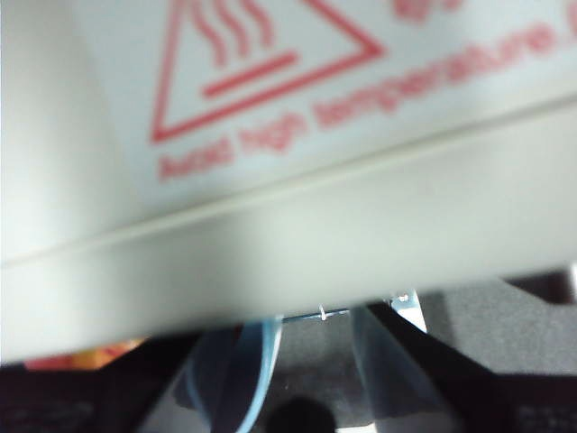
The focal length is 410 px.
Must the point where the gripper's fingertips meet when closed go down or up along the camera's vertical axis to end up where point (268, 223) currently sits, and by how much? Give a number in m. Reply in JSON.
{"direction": "up", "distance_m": 0.025}

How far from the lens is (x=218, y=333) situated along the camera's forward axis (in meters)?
0.090

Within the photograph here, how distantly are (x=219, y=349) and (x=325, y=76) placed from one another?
67 millimetres

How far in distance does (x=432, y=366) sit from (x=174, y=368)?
4.1cm

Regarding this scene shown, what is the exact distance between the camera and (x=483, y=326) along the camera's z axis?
23.1 cm

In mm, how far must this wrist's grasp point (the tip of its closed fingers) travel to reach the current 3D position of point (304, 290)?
95

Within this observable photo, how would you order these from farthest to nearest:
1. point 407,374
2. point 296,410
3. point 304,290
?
1. point 296,410
2. point 407,374
3. point 304,290

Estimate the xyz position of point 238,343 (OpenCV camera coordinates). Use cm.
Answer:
(-1.4, 3.2, 10.3)

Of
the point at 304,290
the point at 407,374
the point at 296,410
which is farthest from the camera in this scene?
the point at 296,410

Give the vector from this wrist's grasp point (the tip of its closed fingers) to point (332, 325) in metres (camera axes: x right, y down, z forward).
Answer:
(0.023, 0.044, 0.123)

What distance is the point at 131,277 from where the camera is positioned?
4.3 cm

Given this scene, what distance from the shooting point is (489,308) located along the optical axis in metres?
0.228

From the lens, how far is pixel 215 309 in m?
0.042

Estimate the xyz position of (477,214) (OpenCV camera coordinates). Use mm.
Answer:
(18, 0, 39)

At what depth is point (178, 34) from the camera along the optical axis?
0.136 ft

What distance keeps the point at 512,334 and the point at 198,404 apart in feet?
0.678

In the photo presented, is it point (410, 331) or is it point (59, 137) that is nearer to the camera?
point (59, 137)

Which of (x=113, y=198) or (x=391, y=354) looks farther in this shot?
(x=391, y=354)

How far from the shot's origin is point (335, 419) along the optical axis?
26.2cm

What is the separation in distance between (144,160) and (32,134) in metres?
0.012

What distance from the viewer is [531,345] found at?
0.736 feet

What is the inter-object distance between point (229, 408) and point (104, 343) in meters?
0.062

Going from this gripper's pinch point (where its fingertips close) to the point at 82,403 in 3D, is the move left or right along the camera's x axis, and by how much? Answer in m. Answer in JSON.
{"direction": "left", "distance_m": 0.028}

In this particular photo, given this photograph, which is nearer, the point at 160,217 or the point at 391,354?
the point at 160,217

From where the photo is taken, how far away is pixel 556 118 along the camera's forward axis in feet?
0.120

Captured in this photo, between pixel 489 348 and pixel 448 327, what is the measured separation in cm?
2.4

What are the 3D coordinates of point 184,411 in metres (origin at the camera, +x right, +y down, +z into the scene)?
(-0.019, 0.033, 0.069)
